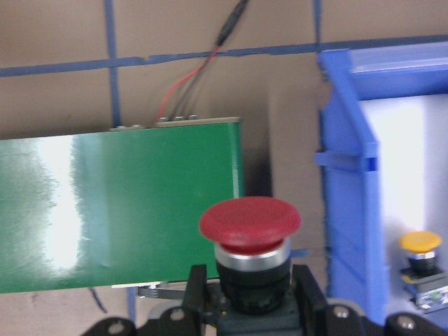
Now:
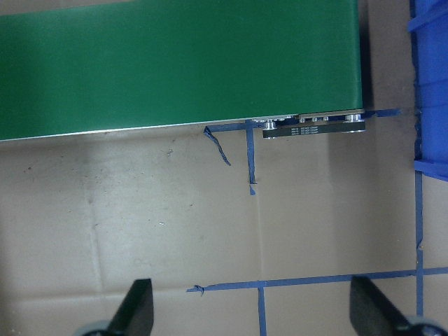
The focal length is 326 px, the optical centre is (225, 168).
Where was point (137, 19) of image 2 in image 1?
out of view
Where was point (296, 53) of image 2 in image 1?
[164, 207]
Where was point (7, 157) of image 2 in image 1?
out of view
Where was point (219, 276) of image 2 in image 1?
out of view
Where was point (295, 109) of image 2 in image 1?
[162, 274]
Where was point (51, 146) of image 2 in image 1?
out of view
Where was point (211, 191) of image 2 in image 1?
out of view
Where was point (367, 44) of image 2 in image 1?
[268, 175]
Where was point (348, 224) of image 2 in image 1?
out of view
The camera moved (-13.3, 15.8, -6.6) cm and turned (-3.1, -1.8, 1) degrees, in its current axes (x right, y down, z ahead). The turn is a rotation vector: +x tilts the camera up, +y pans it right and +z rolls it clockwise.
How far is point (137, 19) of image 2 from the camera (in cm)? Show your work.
Match in image 1: out of view, so can't triangulate
Depth by eye ≈ 38.8 cm
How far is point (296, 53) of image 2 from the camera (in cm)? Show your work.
Match in image 1: (164, 207)
Lens distortion: small
Corrected for the turn = (164, 207) rotated by (3.1, 1.8, -1) degrees = (175, 190)
Parallax in y = 190 - 53 = 137 px
Pixels from centre = 190 - 168 = 22 px
Depth = (focal length · move down - pixels from centre · move ahead) / parallax = (326 · 15.8 - 22 · (-6.6)) / 137 = (5150.8 - (-145.2)) / 137 = 5296 / 137 = 38.7 cm
